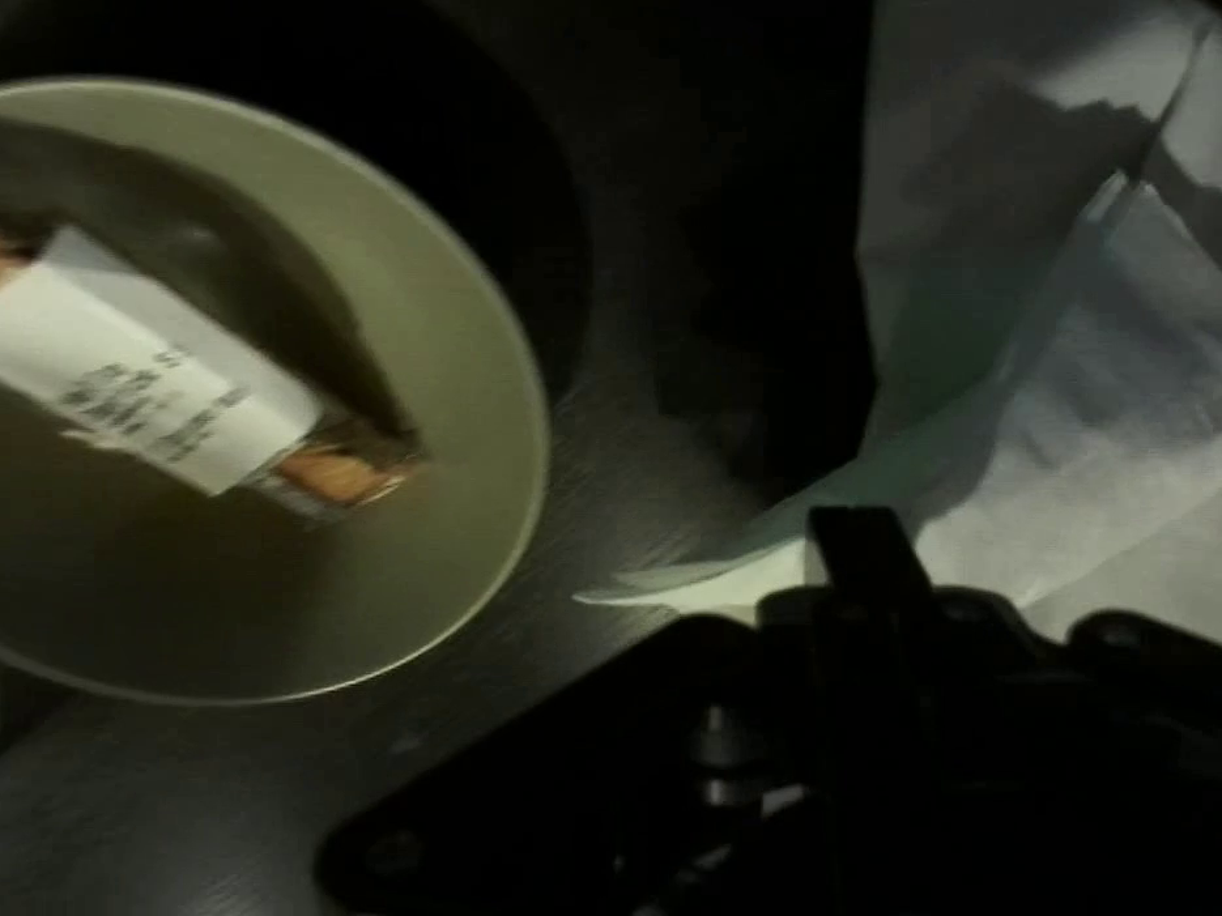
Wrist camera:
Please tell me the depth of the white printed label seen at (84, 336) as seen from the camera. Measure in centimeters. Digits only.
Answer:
20.2
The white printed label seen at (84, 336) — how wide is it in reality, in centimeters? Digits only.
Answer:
3.6
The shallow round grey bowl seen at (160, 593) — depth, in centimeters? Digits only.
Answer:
26.5
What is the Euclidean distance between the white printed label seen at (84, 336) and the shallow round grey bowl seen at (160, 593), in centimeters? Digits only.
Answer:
9.2
